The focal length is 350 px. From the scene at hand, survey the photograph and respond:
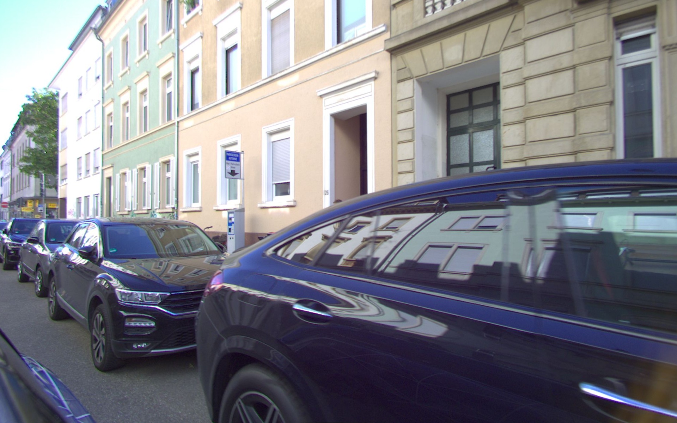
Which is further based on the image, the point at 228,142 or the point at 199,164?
the point at 199,164

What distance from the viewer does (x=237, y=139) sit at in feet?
34.5

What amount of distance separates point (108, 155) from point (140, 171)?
4591mm

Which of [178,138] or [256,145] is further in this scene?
[178,138]

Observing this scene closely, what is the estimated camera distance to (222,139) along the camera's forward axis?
36.5ft

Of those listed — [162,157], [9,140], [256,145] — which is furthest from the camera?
[9,140]

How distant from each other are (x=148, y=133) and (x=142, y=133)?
5.20ft

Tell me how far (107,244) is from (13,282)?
6988mm

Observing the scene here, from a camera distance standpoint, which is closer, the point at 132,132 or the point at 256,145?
the point at 256,145

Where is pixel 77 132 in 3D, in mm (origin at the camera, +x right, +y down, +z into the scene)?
(-17516, -5206, 24067)

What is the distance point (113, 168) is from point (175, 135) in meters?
7.76

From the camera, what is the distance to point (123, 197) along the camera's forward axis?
17787mm

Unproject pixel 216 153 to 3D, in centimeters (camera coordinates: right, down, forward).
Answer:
(-376, -177, 1135)

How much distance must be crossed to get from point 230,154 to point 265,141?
1004 millimetres

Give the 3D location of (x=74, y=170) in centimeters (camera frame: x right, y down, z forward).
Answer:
(-1779, -263, 2421)

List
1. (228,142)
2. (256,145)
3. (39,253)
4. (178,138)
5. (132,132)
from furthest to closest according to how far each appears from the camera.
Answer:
(132,132)
(178,138)
(228,142)
(256,145)
(39,253)

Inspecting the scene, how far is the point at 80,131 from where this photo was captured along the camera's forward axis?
77.5ft

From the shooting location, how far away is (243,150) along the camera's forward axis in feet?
33.5

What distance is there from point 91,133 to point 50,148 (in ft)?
57.5

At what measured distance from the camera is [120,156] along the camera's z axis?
17.7m

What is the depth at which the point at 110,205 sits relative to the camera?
1965cm

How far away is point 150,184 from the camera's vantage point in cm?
1507

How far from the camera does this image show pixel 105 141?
1960 cm
